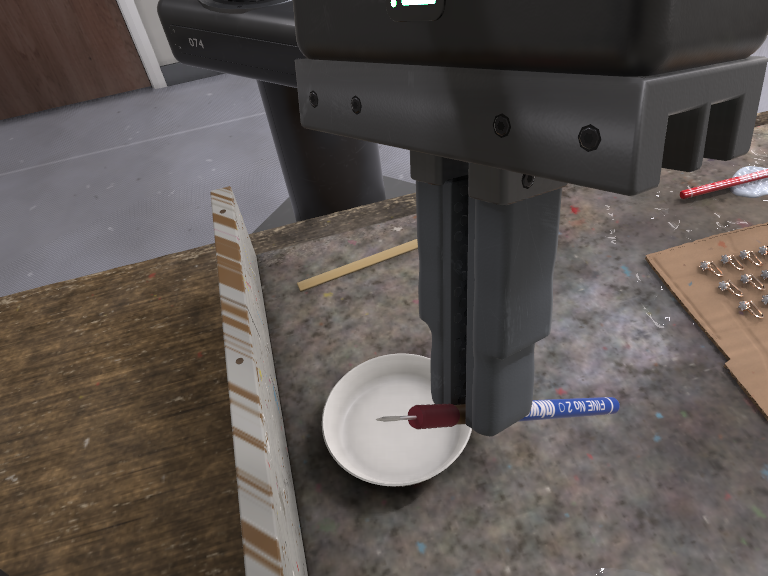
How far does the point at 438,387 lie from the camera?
0.192m

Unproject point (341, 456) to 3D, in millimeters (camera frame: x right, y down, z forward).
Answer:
(-25, 98, 357)

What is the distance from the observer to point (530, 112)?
0.391 feet

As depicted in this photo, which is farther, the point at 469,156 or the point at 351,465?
the point at 351,465

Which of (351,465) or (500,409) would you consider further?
(351,465)

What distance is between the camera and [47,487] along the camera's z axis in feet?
1.385

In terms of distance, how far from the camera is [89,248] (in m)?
1.750

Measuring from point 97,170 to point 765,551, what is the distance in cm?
212.7

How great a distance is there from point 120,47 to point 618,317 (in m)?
2.345

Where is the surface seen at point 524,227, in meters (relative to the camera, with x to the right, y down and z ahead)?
(0.035, -0.015, 0.154)

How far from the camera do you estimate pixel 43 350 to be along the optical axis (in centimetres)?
51.1

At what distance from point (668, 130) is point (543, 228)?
0.043 meters

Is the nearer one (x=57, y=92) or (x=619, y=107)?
(x=619, y=107)

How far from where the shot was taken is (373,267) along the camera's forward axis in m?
0.484

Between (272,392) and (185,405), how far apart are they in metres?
0.109

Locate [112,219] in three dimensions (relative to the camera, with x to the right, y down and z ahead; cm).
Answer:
(-81.0, -20.4, 183.3)

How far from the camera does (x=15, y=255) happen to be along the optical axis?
5.795 ft

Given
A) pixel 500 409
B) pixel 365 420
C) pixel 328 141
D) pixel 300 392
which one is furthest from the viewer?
pixel 328 141

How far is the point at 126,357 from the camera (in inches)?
19.51

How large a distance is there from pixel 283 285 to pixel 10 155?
2136 mm

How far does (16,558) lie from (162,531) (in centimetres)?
9.4

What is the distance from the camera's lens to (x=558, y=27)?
0.355 ft

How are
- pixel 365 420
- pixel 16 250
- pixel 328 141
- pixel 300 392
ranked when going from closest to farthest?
1. pixel 365 420
2. pixel 300 392
3. pixel 328 141
4. pixel 16 250
